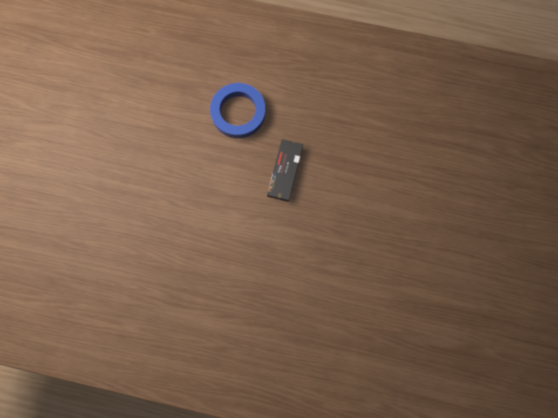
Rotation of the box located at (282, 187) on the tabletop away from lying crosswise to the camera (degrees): 76 deg
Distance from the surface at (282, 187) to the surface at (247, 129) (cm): 14.3cm
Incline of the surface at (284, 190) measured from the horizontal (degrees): 0 deg
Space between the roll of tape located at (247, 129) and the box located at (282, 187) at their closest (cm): 5.5cm
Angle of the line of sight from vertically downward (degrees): 12 deg
